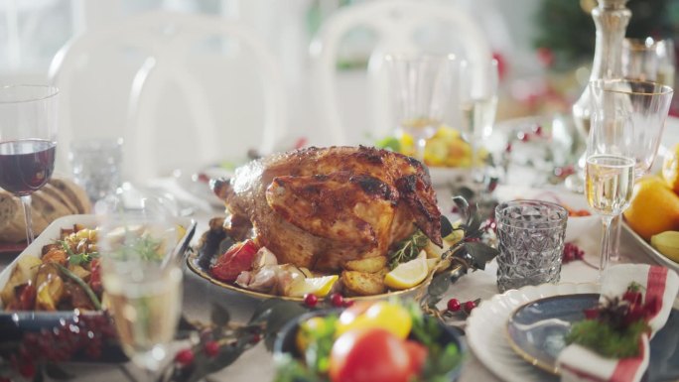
- the oval serving platter seen at column 260, row 295 camera distance: 1.4 m
- Distance (the roast turkey seen at column 330, row 203, the drinking glass seen at column 142, row 284): 0.4 m
- depth at the drinking glass seen at column 142, row 284: 1.1 m
- distance from camera to the cranberry sprig seen at column 64, row 342: 1.3 m
- the roast turkey seen at column 330, row 203 camera range: 1.4 m
- Euclidean the oval serving platter seen at column 260, row 295–the stemmed glassware seen at column 621, row 143: 0.6 m
